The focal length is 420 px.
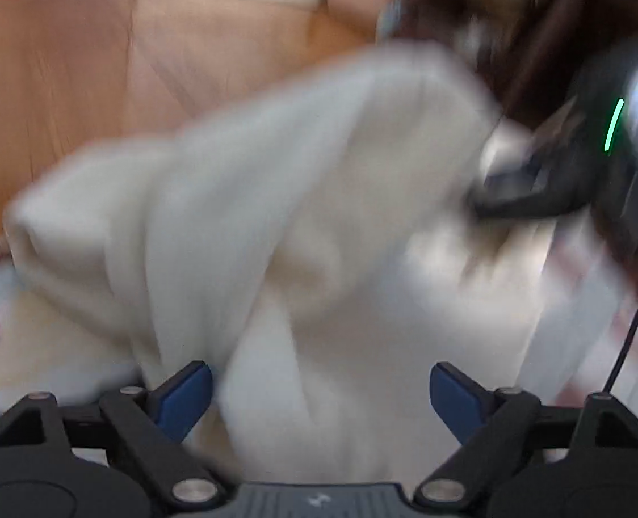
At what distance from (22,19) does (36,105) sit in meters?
0.470

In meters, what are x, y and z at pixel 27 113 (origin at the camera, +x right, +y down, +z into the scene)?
(-0.346, -0.179, 0.395)

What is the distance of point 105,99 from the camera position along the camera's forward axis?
0.461 metres

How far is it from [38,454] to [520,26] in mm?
1289

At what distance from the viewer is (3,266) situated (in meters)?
0.247

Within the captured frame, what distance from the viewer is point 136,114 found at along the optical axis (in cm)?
45.2

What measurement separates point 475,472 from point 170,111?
51.4 cm

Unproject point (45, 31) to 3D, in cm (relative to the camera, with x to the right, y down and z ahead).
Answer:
(-51.0, -43.6, 58.4)

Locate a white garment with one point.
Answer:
(288, 236)

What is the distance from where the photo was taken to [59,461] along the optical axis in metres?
0.059

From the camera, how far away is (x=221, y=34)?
2.475 feet

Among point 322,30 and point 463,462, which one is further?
point 322,30

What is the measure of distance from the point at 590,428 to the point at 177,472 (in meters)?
0.085

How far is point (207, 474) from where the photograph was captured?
64 mm

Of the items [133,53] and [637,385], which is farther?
[133,53]

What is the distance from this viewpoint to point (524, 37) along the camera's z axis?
95.2 centimetres

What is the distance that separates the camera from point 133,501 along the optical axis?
0.175 ft

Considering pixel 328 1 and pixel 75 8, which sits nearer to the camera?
pixel 75 8
